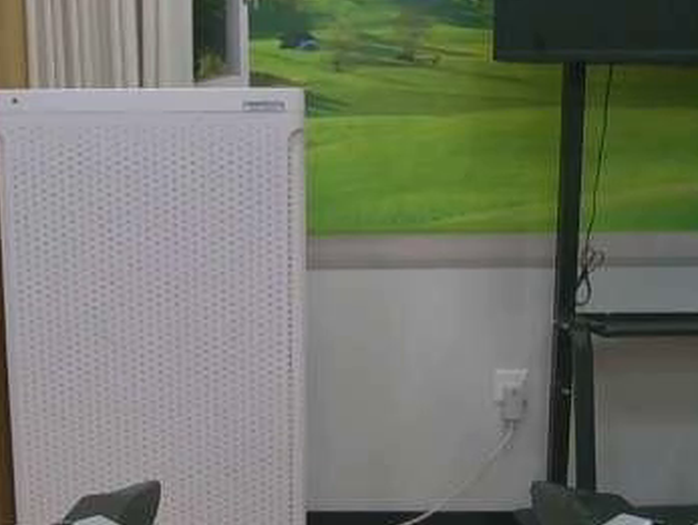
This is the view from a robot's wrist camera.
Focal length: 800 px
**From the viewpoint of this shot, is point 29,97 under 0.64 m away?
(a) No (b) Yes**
a

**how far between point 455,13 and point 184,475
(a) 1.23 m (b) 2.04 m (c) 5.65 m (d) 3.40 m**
a

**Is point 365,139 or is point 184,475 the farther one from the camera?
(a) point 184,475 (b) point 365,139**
b

